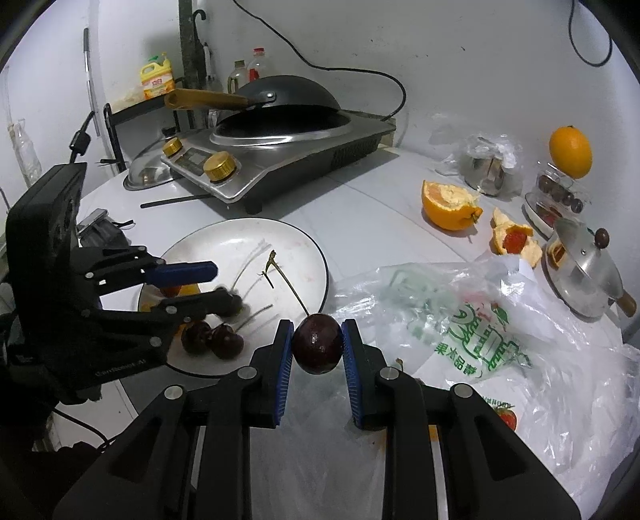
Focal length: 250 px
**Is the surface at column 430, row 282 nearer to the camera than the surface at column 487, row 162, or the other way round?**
Going with the surface at column 430, row 282.

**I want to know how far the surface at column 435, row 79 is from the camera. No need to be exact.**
0.40 m or so.

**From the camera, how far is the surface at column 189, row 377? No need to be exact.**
Approximately 0.17 m.

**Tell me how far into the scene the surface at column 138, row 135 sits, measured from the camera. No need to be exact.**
Looks like 0.83 m.

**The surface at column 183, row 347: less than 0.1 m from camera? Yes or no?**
no

